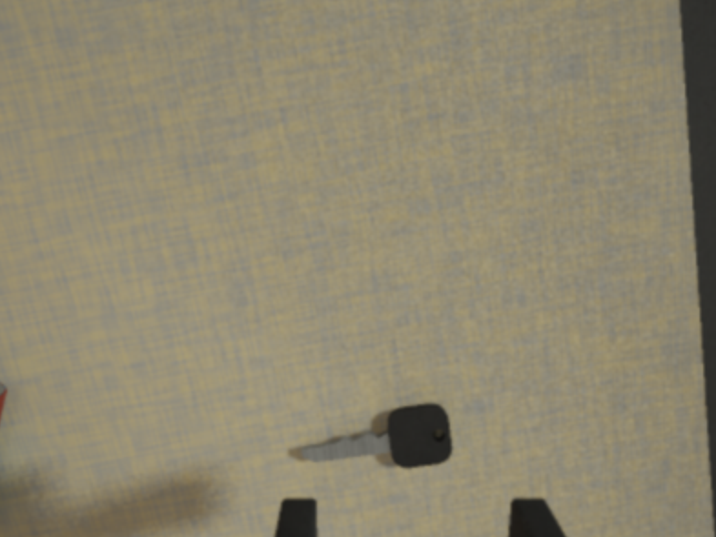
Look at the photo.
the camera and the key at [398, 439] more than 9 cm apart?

yes

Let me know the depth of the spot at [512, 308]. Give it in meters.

about 0.169 m

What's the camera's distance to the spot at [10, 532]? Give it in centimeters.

about 17.9 cm

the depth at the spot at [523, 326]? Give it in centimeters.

about 17.0 cm

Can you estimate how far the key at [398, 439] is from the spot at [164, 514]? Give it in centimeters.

about 7.6 cm

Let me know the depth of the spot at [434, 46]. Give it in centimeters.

about 15.8 cm

